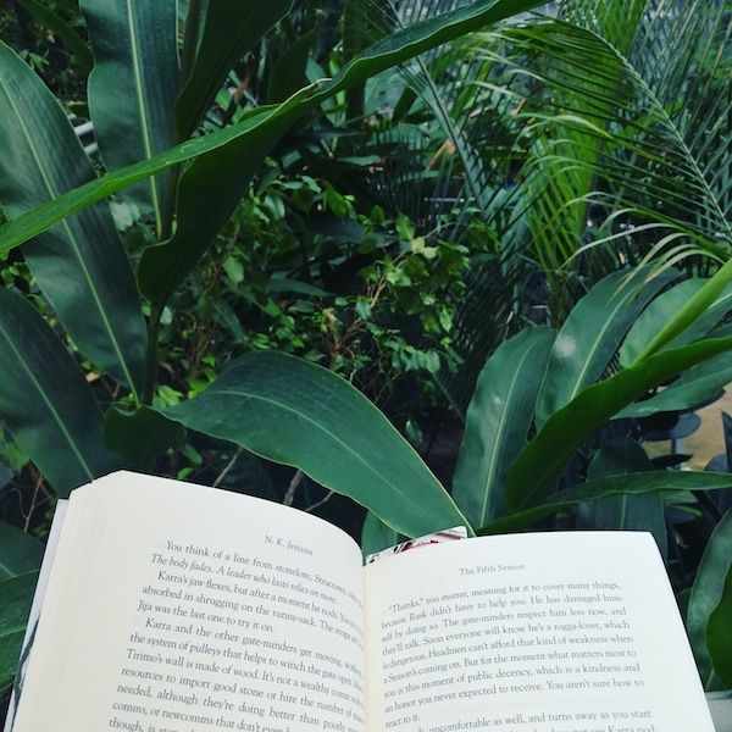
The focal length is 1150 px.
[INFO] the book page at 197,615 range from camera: 0.435 metres.
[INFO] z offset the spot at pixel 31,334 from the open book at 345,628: 0.131 metres.
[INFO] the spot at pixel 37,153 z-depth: 0.595 metres.
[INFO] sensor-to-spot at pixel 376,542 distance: 0.591 metres.
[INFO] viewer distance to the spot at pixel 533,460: 0.576 metres.
